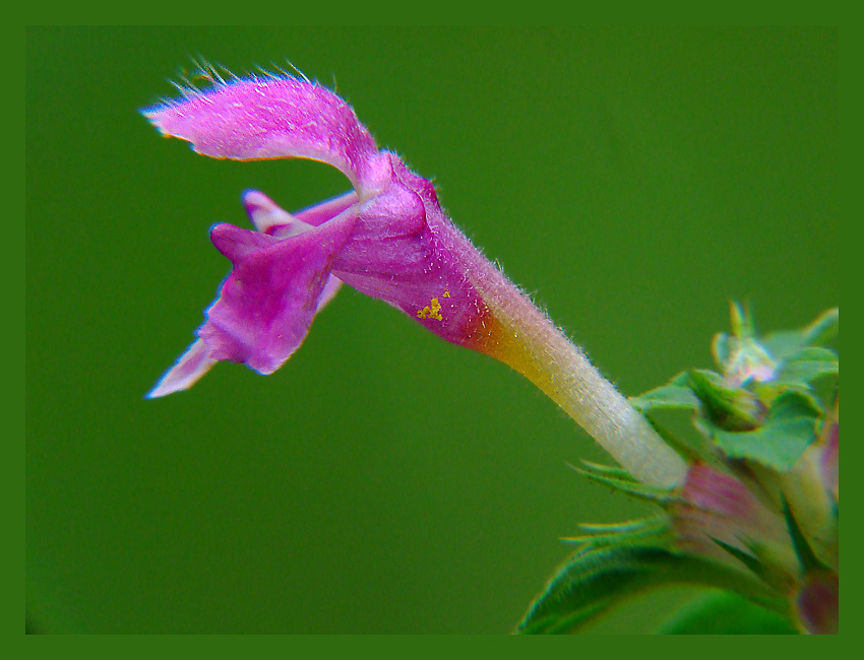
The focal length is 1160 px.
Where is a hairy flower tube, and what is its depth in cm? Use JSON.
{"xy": [371, 262], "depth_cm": 3.5}
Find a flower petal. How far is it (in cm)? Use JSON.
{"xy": [270, 125], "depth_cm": 3.5}
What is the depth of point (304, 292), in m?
0.03
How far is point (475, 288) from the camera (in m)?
0.04
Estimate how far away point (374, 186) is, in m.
0.04
